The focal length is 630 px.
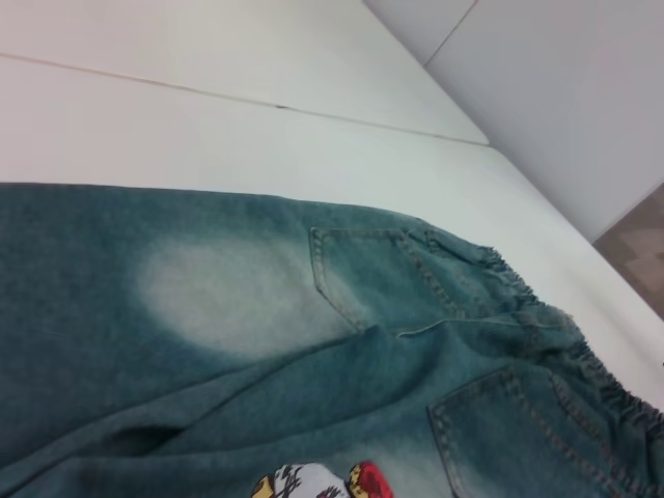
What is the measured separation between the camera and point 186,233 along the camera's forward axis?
36.4 centimetres

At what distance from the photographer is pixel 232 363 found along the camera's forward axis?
0.32 metres

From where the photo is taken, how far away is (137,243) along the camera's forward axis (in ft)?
1.10

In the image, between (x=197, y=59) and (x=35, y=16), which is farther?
(x=197, y=59)

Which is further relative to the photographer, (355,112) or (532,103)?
(532,103)

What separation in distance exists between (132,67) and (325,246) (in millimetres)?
193

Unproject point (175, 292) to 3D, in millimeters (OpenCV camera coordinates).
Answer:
(-77, 21, 329)

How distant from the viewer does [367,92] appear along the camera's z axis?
76.0cm

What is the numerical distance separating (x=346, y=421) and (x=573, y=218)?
71.9cm

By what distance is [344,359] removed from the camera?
1.085 ft

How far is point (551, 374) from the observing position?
0.49 metres

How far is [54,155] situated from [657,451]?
18.44 inches

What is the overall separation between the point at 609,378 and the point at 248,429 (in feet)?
1.22

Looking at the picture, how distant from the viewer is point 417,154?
71.5 centimetres

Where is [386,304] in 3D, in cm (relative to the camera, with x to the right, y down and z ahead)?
(4.3, 3.7, 44.4)

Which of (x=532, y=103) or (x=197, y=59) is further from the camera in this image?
(x=532, y=103)

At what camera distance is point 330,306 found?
40.1 cm

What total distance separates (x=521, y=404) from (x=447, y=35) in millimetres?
721

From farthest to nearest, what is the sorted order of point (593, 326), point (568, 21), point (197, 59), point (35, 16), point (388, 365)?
point (568, 21) > point (593, 326) > point (197, 59) > point (35, 16) > point (388, 365)

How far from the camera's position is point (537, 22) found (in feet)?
3.04

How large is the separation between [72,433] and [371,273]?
0.27 m

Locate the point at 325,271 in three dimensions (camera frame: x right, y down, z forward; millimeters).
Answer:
(0, 13, 426)

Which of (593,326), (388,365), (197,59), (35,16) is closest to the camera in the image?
(388,365)
